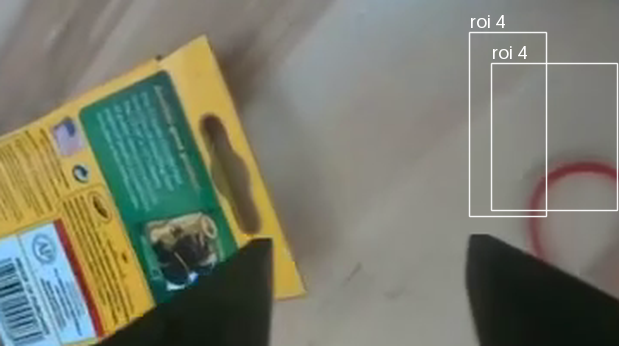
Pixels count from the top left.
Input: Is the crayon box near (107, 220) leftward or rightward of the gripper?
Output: Left
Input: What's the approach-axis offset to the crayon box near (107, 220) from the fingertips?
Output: 5.0 cm
